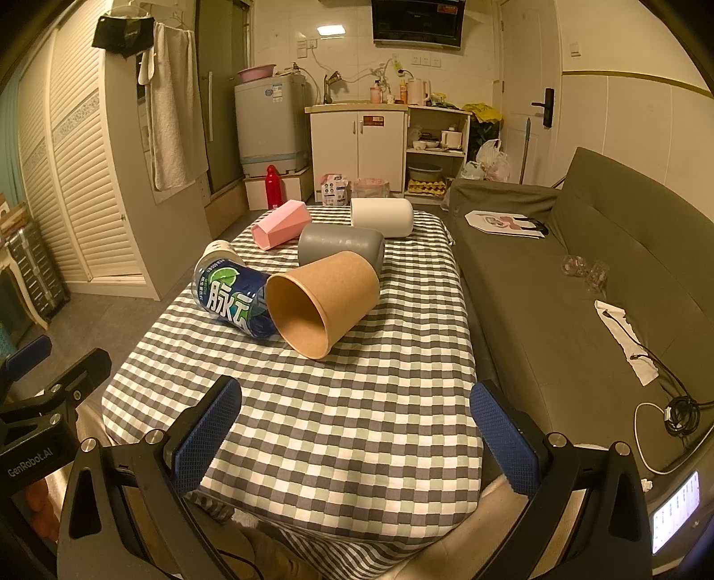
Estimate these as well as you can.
How much distance separates the camera from the pink faceted cup? A rough figure will do.

From the lens, the pink faceted cup is about 43 cm away.

From the camera's point of view, which is nearer: pixel x=495, y=182 or pixel x=354, y=455?

For pixel x=495, y=182 versus pixel x=354, y=455, closer to the camera is pixel x=354, y=455.

Do you see a checked tablecloth anywhere? (yes/no)

yes

How far away from the viewer does pixel x=554, y=286 sit? A rough figure will do.

Seen from the camera, pixel x=554, y=286 lies at a depth of 68 cm.

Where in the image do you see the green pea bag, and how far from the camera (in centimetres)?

This photo doesn't show any green pea bag.

Where in the image do you see the blue-labelled plastic bottle, and how far from the camera (in centimetres)?

x=231, y=297, 25 cm

please estimate depth for the white cup at x=382, y=218
A rough figure will do.

The white cup at x=382, y=218 lies at roughly 42 cm from the camera.

